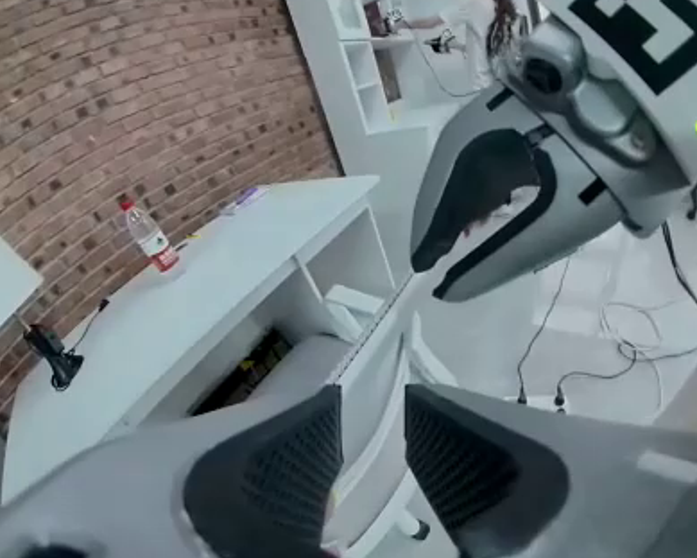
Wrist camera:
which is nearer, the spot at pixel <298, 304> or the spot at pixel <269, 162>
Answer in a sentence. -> Of the spot at pixel <269, 162> and the spot at pixel <298, 304>, the one nearer the lens is the spot at pixel <298, 304>.
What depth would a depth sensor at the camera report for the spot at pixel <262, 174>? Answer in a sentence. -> The camera is separated from the spot at pixel <262, 174> by 49 in.
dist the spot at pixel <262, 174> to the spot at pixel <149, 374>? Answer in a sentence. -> In the real scene, the spot at pixel <262, 174> and the spot at pixel <149, 374> are separated by 42 in, point to point.
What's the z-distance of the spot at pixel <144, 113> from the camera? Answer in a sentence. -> Seen from the camera, the spot at pixel <144, 113> lies at a depth of 31 in.
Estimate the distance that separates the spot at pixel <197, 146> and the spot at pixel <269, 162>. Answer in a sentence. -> The spot at pixel <197, 146> and the spot at pixel <269, 162> are 14 in apart.
